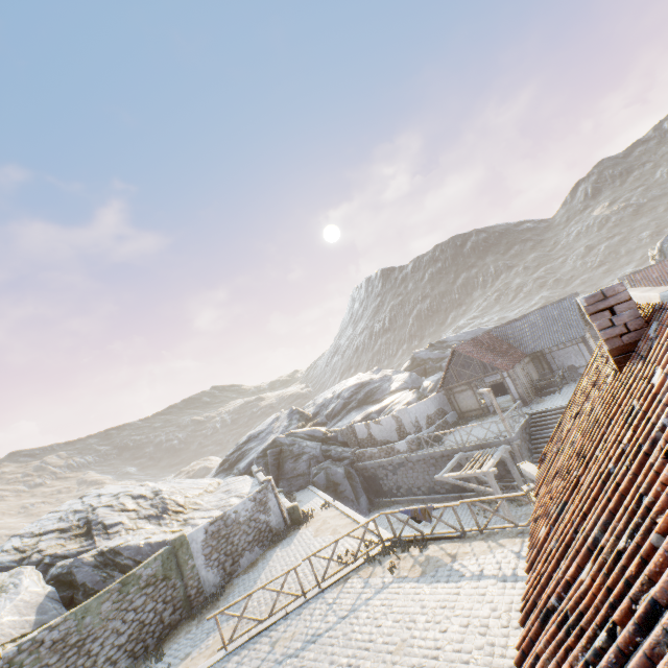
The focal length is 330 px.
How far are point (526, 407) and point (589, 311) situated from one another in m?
22.2

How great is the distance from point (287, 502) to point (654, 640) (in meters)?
23.3

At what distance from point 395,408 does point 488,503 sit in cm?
1352

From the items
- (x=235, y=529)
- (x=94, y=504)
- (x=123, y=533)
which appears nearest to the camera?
(x=235, y=529)

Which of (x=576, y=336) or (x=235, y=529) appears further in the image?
(x=576, y=336)

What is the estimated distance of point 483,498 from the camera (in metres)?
11.4

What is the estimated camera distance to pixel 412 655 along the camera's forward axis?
26.4 ft

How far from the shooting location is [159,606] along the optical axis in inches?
551

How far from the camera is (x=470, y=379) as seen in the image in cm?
2658

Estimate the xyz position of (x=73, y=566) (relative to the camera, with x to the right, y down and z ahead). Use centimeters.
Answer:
(-1199, 1070, 1538)

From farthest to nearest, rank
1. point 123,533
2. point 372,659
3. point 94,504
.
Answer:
point 94,504 > point 123,533 > point 372,659

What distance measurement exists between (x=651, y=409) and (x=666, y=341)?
0.84m

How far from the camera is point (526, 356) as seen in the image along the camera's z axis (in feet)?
91.4

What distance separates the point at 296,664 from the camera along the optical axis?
9328 mm

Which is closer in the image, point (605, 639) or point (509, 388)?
point (605, 639)

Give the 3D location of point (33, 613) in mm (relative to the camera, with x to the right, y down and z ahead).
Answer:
(-12045, 11207, 13406)

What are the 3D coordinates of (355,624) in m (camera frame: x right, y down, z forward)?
(0.63, 8.61, 9.89)

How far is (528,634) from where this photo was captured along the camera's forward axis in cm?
377

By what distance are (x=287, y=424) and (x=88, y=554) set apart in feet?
70.3

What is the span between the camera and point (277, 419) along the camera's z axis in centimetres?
3991

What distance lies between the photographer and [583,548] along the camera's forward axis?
10.6 ft

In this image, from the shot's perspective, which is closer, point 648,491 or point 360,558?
point 648,491

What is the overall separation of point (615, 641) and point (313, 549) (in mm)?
16285
